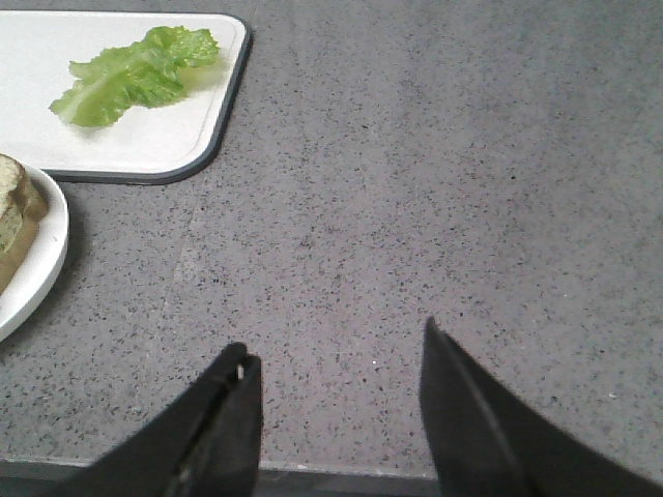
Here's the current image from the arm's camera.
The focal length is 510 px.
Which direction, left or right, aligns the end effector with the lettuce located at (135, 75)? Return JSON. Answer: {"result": "left"}
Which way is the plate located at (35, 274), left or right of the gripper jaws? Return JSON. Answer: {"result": "left"}
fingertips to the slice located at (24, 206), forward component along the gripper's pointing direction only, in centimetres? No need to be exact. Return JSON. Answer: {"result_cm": 23}
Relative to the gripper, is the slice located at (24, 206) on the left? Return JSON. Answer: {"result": true}
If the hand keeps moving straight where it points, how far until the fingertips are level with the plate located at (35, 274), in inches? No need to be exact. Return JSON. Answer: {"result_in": 8}
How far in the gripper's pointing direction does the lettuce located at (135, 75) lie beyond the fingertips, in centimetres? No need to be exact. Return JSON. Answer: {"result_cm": 37}
